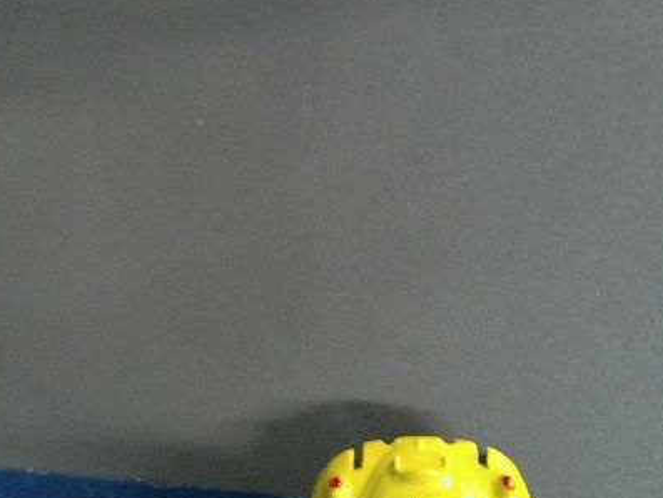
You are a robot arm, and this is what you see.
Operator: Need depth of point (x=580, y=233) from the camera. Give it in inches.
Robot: ~7 inches
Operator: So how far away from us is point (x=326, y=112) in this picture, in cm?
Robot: ~18 centimetres
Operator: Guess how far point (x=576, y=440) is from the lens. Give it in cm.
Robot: ~17 centimetres
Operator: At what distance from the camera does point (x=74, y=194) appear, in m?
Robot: ~0.18 metres
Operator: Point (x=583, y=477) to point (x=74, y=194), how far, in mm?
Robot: ~133 millimetres
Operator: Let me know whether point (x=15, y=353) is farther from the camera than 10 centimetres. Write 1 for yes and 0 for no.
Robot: 1
